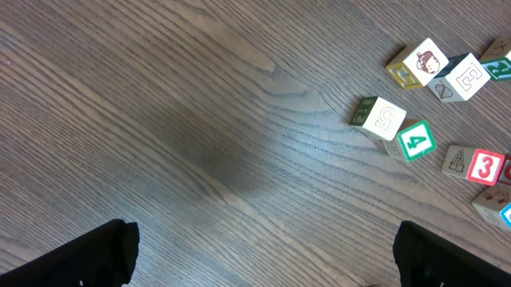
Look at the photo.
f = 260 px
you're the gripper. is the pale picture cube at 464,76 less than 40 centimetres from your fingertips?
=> Yes
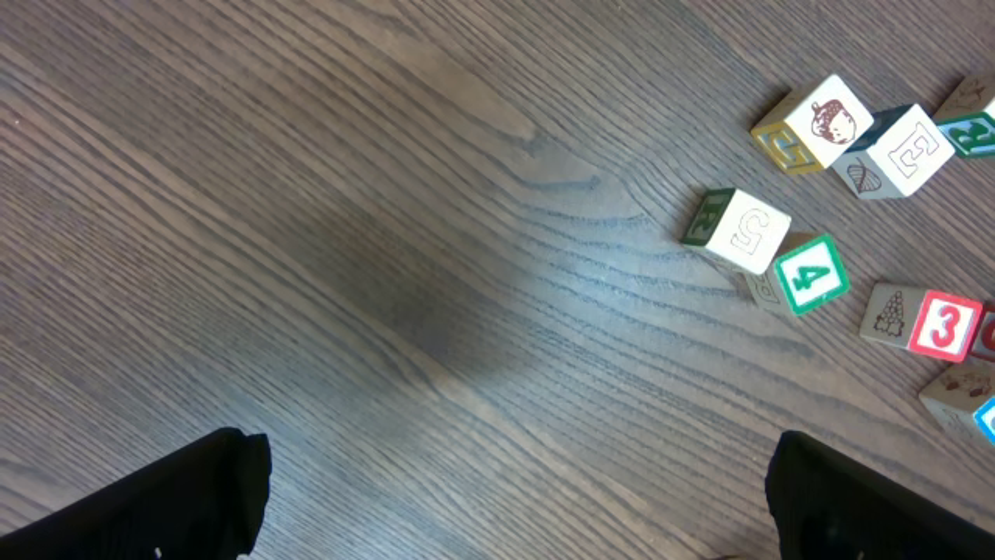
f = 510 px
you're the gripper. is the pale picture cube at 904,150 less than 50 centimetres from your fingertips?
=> Yes
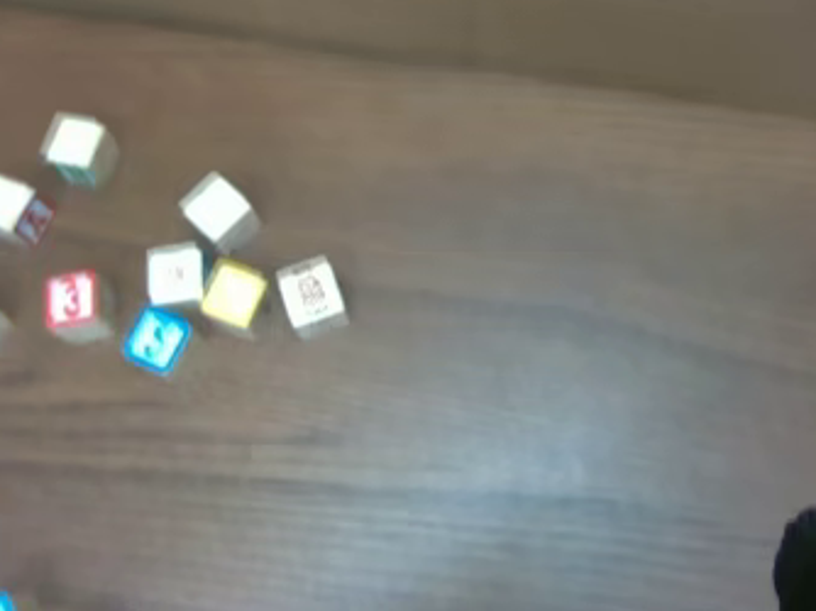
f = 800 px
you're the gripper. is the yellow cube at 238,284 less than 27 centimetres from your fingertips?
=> No
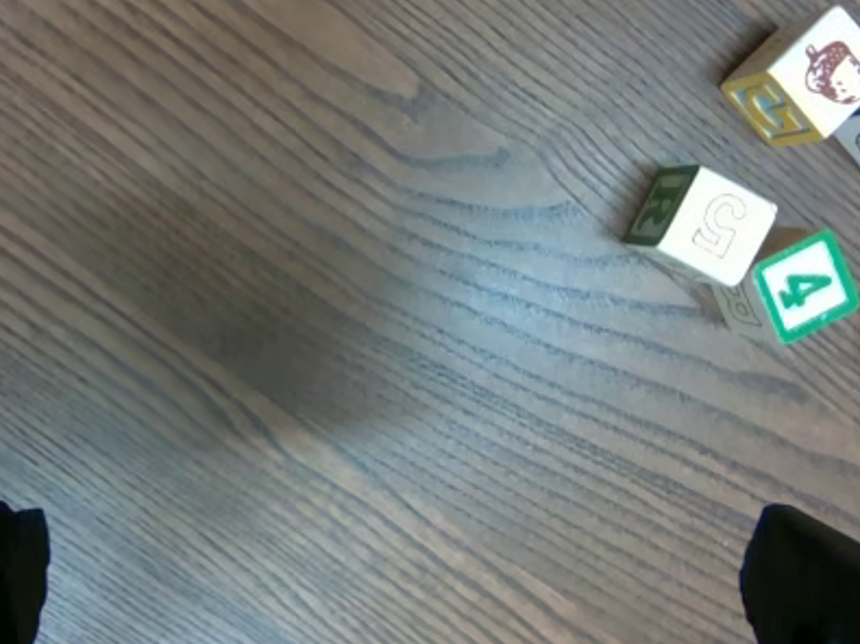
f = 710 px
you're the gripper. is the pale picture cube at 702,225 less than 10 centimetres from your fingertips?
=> No
